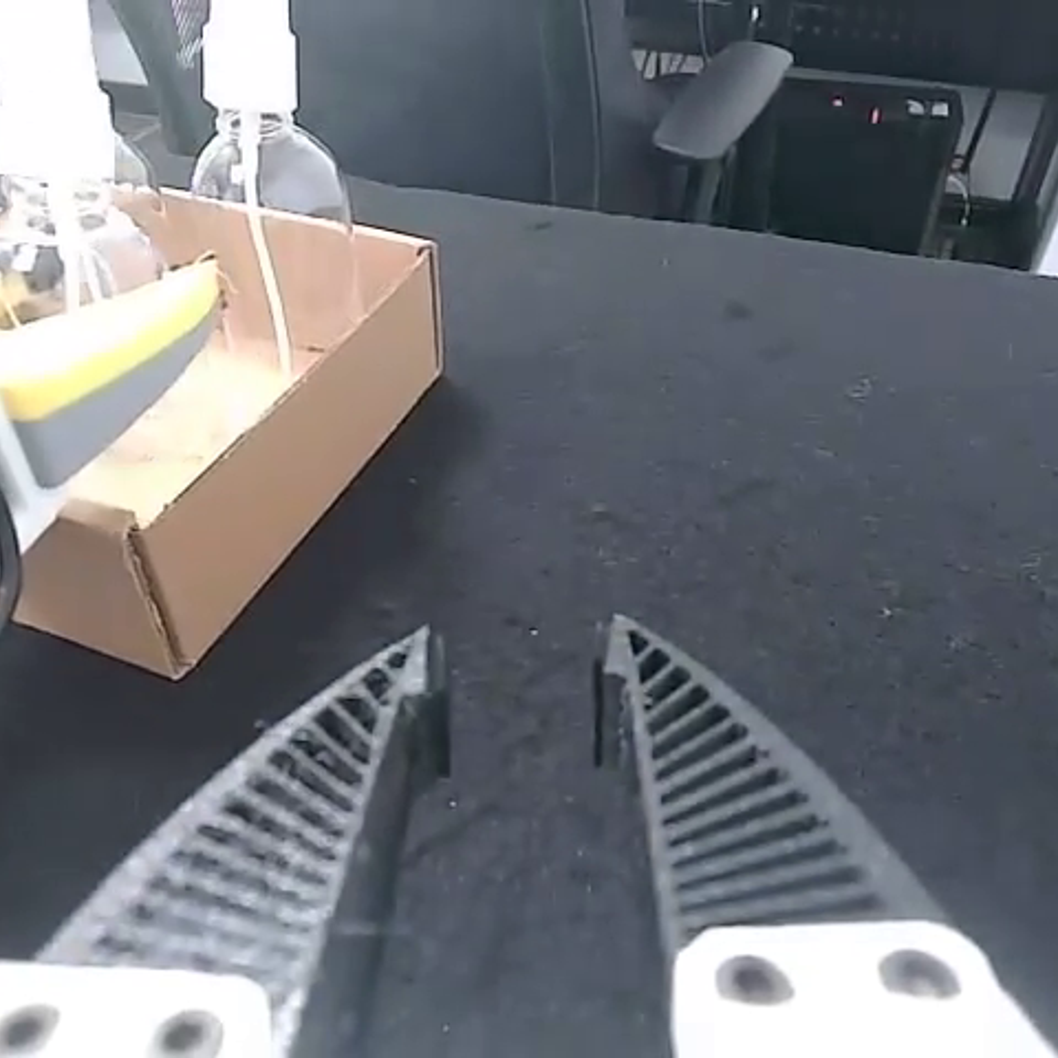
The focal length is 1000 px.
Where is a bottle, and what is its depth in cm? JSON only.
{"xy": [261, 164], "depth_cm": 25.3}
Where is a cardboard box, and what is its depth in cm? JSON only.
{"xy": [173, 530], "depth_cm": 22.1}
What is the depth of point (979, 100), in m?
1.209
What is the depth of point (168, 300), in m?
0.212
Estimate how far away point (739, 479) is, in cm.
30.0
